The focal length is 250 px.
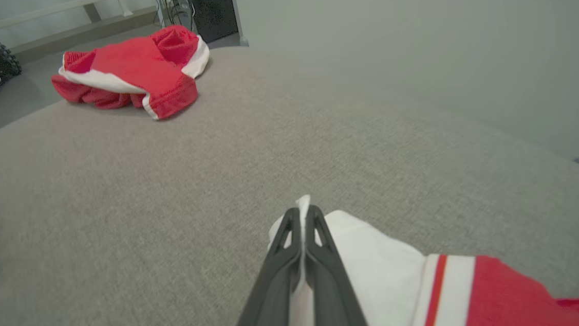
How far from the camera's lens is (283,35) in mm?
764

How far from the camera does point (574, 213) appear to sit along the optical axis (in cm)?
15.9

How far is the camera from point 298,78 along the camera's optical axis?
36.7cm

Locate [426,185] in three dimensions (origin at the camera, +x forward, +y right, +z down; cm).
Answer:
(18.9, 10.5, 1.7)

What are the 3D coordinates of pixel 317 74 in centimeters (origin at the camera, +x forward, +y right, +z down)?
(37.3, 4.0, -12.5)

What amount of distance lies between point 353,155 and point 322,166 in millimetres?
32

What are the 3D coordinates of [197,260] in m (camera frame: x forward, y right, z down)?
(0.158, -0.059, 0.062)

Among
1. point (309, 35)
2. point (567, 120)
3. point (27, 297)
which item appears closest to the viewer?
point (27, 297)

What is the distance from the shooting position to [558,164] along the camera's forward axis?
0.196 meters

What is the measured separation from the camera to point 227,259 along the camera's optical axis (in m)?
0.155

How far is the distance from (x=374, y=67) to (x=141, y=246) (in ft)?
1.907

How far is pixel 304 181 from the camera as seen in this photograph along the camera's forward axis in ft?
0.678

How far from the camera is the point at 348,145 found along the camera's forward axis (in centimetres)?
24.1

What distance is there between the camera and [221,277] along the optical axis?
14.5cm

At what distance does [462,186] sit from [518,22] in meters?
0.366

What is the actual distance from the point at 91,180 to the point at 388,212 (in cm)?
26.5

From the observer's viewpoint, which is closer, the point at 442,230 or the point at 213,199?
the point at 442,230

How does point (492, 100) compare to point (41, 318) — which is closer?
point (41, 318)

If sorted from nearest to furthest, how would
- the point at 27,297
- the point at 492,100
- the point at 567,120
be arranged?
the point at 27,297
the point at 567,120
the point at 492,100

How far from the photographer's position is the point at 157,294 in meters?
0.143

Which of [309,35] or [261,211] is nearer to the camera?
[261,211]

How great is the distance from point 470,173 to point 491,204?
0.036 meters

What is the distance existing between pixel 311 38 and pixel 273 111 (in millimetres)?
473
